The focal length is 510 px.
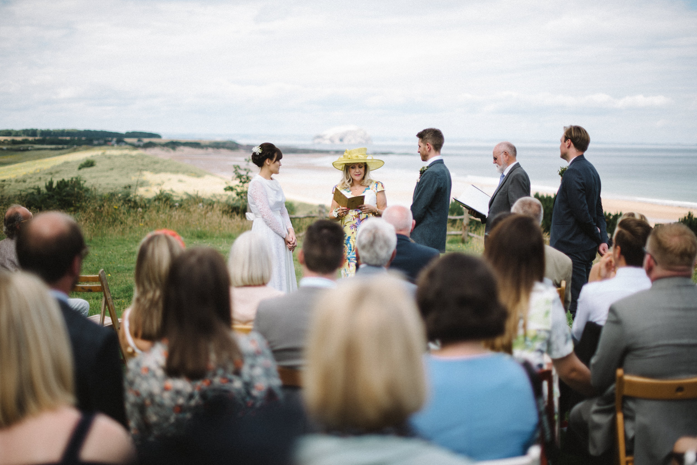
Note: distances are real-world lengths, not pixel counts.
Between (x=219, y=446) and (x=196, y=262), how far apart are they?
32.6 inches

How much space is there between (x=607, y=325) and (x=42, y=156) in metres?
34.9

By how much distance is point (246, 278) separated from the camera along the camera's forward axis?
3.38 m

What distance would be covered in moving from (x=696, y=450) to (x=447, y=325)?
1.67 metres

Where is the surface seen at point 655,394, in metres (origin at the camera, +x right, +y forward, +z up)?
(1.53, 2.55, -0.81)

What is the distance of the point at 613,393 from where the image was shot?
291 centimetres

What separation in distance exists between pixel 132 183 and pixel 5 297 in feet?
80.5

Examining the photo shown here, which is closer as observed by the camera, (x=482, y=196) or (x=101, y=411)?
(x=101, y=411)

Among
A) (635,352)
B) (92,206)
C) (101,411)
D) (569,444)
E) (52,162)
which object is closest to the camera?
(101,411)

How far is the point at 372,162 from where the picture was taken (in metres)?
6.77

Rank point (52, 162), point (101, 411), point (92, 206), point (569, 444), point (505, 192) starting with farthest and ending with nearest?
point (52, 162), point (92, 206), point (505, 192), point (569, 444), point (101, 411)

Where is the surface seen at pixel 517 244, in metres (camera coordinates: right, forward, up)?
(0.93, 2.84, -0.06)

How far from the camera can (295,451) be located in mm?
1524

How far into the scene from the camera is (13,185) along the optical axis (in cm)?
1872

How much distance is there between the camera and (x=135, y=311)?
2.91m

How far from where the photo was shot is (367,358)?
51.9 inches

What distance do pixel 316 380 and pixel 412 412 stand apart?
28 centimetres

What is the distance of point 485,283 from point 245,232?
6.21 feet

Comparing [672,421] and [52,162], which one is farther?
[52,162]

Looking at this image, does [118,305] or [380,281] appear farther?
[118,305]

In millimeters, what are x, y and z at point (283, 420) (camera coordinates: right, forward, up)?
(-212, 1674, -616)

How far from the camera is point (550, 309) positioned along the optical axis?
280 cm

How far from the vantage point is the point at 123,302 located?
24.1 ft
